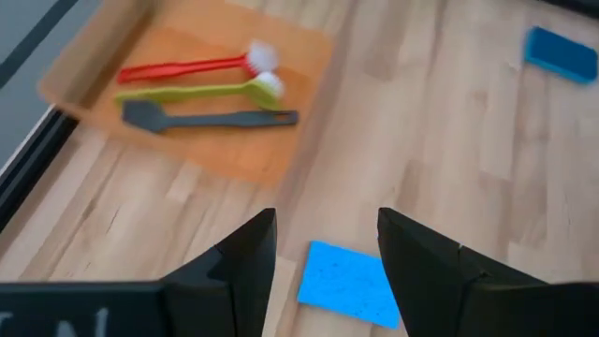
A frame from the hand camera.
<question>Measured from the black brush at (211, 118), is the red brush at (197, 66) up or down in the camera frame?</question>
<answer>up</answer>
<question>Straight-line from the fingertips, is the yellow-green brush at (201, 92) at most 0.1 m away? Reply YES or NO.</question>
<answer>NO</answer>
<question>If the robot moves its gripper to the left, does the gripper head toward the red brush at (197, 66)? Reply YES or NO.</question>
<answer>YES</answer>
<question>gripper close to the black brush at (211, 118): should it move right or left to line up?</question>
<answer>left</answer>
